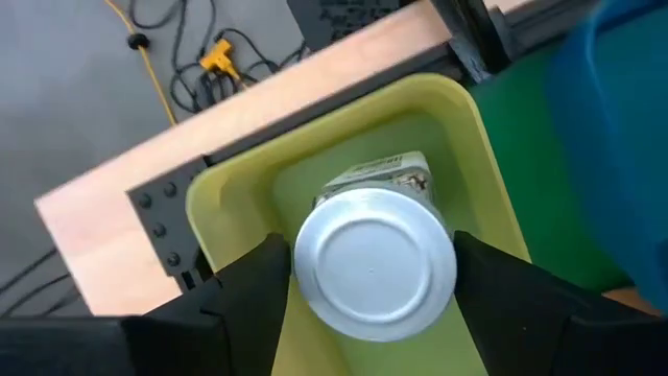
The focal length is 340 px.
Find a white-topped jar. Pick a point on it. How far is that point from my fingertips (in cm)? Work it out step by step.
Where the fingertips would meet: at (368, 250), depth ≈ 11.0 cm
White-topped jar: at (377, 264), depth ≈ 8.8 cm
Forward = object depth - fingertip depth = 8.8 - 11.0 = -2.2 cm
Right of the fingertips ≈ 0.0 cm
Down from the fingertips ≈ 0.0 cm
Distance = √(forward² + right² + down²) = √((-2.2)² + 0.0² + 0.0²) = 2.2 cm
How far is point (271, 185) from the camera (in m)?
0.201
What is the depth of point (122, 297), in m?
0.252
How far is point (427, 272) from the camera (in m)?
0.085
